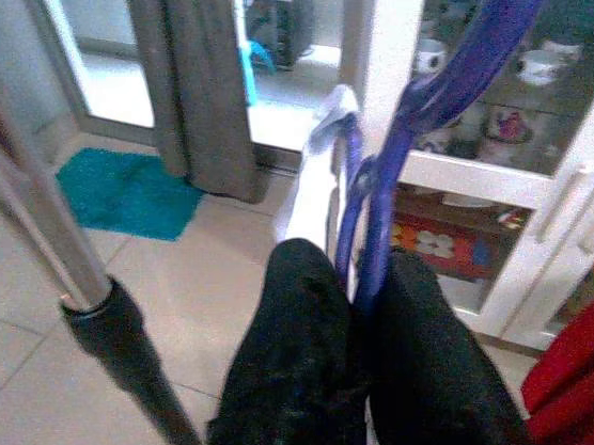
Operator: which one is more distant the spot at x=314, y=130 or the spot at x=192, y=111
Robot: spot at x=192, y=111
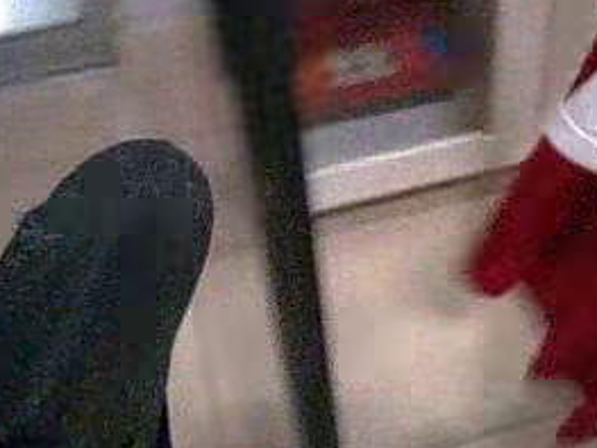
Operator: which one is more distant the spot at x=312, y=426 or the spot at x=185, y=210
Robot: spot at x=312, y=426
